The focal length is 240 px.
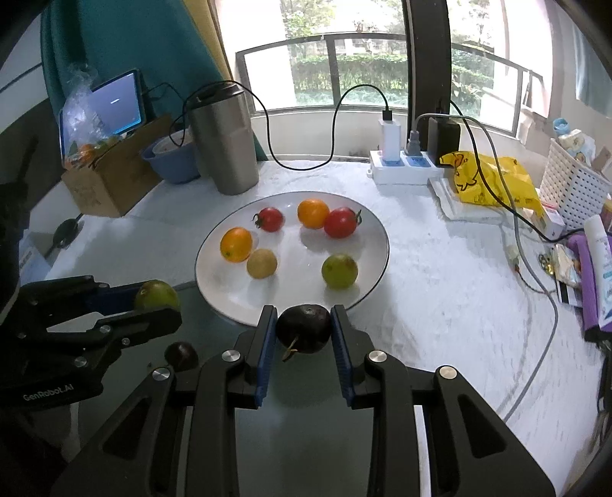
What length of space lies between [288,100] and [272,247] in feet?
6.264

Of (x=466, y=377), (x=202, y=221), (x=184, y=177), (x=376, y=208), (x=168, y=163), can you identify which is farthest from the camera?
(x=184, y=177)

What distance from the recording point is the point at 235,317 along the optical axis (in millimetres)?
158

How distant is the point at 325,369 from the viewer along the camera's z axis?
152 millimetres

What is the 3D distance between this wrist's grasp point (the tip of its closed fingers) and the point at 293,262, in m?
0.099

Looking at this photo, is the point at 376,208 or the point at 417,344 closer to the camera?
the point at 417,344

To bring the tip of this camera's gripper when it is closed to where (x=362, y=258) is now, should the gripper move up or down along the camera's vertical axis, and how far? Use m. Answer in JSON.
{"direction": "up", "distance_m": 0.028}

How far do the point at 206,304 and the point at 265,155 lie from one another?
12.64 inches

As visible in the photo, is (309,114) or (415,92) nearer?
(415,92)

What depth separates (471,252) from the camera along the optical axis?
20.2 centimetres

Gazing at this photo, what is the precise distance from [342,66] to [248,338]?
6.275 ft

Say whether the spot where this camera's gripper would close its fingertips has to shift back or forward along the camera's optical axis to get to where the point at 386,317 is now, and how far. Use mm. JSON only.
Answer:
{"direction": "forward", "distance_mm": 46}

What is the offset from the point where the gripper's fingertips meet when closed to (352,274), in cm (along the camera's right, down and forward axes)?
(3.7, -1.7, 5.0)

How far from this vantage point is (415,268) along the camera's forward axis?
0.668ft

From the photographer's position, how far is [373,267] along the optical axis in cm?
18.7

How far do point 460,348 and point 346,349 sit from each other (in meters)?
0.127

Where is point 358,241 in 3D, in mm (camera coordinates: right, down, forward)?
(54, -8, 227)

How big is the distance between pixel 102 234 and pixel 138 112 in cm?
28.5

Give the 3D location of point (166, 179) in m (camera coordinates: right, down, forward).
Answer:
(-0.272, -0.139, 0.397)

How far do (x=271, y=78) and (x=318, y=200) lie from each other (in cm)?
189.8

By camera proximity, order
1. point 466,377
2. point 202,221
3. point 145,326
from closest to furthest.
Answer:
point 145,326, point 466,377, point 202,221

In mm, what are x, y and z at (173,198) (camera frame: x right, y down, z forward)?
(-235, -91, 375)

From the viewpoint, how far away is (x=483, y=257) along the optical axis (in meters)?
0.195

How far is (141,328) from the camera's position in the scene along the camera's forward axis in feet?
0.328

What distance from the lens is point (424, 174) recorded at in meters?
0.293

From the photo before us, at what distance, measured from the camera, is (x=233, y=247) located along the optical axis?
21.5 centimetres

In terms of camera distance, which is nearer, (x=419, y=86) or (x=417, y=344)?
(x=417, y=344)
